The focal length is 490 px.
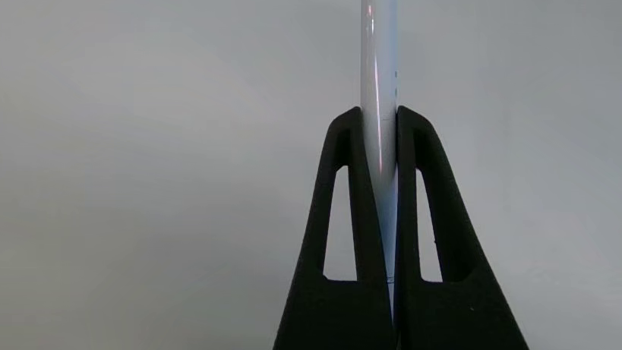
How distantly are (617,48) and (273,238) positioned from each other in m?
0.155

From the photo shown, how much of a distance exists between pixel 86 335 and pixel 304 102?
0.111m

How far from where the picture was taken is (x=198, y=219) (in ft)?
0.585

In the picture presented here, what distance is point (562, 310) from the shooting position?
170 millimetres

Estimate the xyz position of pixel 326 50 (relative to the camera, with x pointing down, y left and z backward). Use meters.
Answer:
(-0.050, -0.006, -0.192)

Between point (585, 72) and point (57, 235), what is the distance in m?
0.208

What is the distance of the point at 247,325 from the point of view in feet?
0.560

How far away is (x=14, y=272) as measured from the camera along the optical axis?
6.90 inches

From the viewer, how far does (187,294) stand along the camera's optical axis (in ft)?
0.567

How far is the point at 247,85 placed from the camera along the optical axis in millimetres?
189

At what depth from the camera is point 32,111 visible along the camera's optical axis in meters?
0.187

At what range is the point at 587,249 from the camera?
0.174 meters

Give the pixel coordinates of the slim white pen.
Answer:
(378, 23)

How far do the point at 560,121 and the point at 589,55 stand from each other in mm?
32

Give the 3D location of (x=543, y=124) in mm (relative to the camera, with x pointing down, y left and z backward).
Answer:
(-20, -89, -183)
